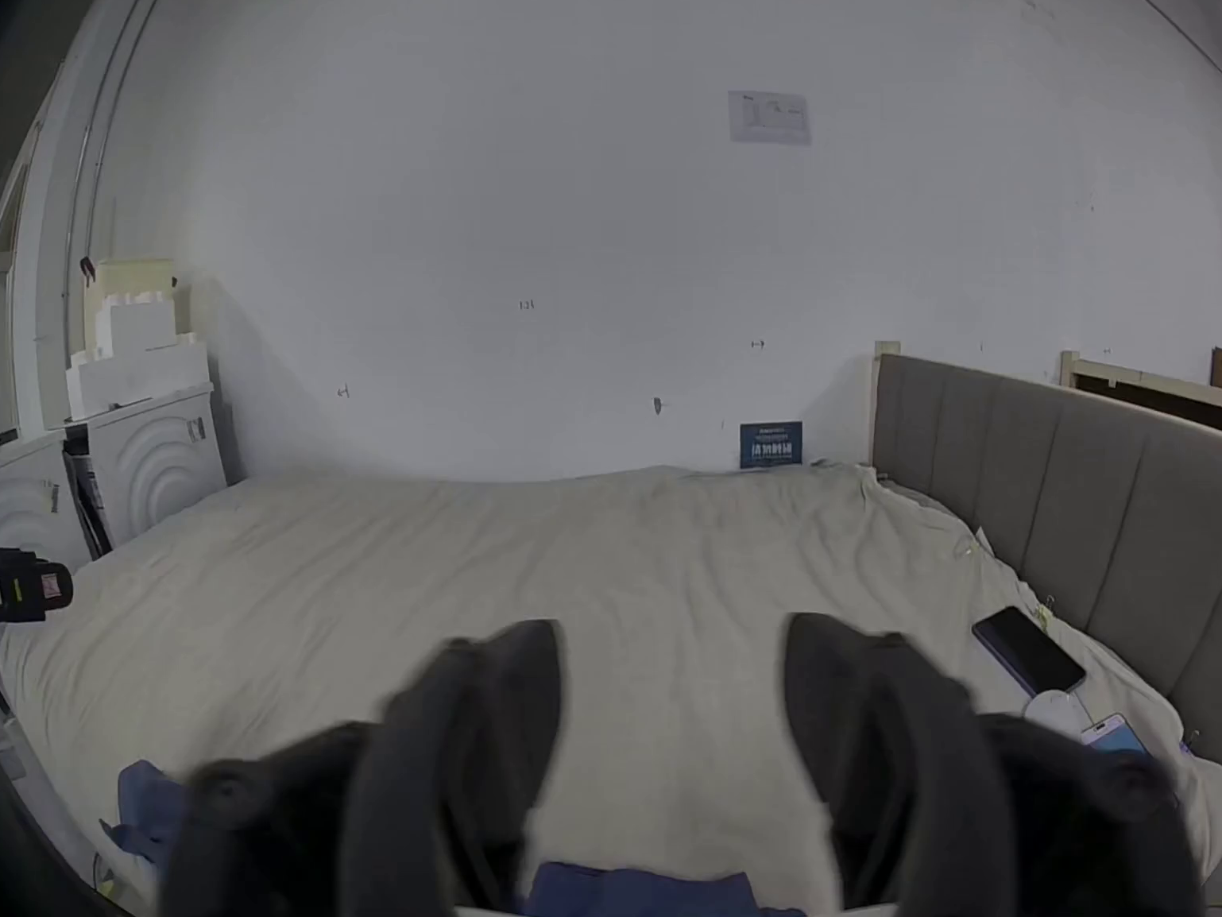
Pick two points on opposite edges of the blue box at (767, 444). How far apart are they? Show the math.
True size ≈ 17.4 cm
Edge pixels: (740, 446), (801, 443)
Size in the image = √((801 - 740)² + (446 - 443)²) = 61 px
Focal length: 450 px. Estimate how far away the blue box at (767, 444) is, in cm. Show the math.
Depth = focal length × true size / size in the image = 450 × 17.4 / 61 = 128.4 cm
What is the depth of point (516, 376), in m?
1.170
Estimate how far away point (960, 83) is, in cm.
99.8
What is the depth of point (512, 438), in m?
1.205
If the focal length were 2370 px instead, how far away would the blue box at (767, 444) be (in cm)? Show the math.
Depth = focal length × true size / size in the image = 2370 × 17.4 / 61 = 676.0 cm
